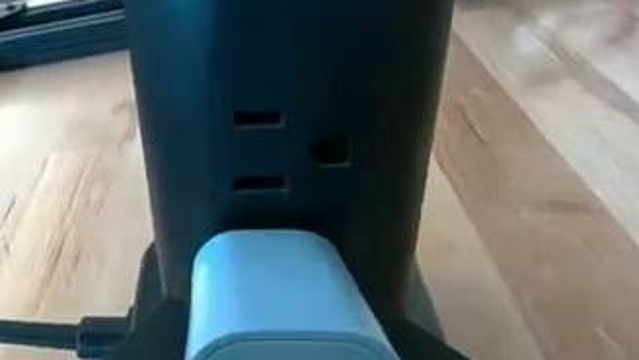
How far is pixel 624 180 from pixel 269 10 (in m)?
0.19

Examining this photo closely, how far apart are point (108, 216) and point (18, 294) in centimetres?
4.9

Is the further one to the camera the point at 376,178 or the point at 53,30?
the point at 53,30

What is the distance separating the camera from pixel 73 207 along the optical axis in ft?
0.82

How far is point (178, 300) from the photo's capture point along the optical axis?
103 mm

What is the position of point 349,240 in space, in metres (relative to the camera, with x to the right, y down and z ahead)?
(0.005, 0.010, 0.107)

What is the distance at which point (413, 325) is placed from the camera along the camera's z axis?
94mm

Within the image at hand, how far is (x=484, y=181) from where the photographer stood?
24.3cm

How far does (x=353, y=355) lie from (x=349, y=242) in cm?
3.8

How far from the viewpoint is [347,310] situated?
76 millimetres

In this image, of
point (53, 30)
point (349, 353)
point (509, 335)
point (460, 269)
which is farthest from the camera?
point (53, 30)

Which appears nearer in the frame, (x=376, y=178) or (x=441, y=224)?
(x=376, y=178)

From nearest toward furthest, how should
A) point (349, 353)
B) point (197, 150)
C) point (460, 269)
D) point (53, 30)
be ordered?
1. point (349, 353)
2. point (197, 150)
3. point (460, 269)
4. point (53, 30)

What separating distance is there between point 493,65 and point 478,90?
0.03m

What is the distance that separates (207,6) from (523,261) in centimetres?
15.1

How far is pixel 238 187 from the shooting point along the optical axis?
0.10 meters

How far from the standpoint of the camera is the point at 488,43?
344 millimetres

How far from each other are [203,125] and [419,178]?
3.7 cm

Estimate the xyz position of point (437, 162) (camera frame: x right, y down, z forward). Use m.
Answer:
(0.044, -0.006, 0.257)

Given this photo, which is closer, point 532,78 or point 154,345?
point 154,345

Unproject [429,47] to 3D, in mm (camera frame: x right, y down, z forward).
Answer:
(15, -19, 97)

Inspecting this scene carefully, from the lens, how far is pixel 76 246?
0.752 feet

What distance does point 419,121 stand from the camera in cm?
10.2
